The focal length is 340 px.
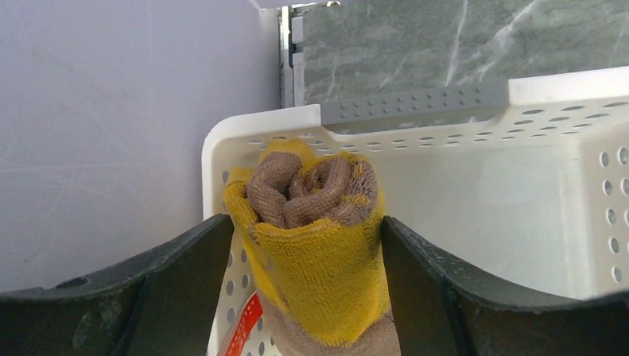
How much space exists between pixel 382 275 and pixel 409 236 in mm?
35

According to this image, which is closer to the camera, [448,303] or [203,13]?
[448,303]

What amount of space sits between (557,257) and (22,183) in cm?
25.2

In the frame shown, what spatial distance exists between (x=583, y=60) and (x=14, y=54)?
271mm

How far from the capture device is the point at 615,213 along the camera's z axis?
0.541 ft

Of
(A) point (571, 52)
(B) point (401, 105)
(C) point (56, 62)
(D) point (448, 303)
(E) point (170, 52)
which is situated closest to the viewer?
(D) point (448, 303)

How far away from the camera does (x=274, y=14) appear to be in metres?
0.27

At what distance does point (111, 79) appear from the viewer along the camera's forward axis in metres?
0.14

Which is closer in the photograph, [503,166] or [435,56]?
[503,166]

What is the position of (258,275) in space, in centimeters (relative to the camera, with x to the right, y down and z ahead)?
(-2.5, 4.3, 15.0)

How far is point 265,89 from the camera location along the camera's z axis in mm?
272

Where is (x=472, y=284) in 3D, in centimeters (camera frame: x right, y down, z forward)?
(3.6, 2.4, 7.7)

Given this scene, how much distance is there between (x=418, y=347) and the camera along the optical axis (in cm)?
9.8

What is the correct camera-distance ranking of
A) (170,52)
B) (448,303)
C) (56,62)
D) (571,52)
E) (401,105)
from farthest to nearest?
(571,52)
(170,52)
(401,105)
(56,62)
(448,303)

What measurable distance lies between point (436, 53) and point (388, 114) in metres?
0.10

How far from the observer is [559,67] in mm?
203

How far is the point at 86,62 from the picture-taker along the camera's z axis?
13.1cm

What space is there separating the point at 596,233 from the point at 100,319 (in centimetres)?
22.6

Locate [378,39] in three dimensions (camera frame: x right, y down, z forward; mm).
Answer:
(45, -96, 238)

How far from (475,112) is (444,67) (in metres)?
0.09

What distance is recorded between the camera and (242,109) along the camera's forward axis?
245 millimetres

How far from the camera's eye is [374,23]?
9.43 inches

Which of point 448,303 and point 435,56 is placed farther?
point 435,56
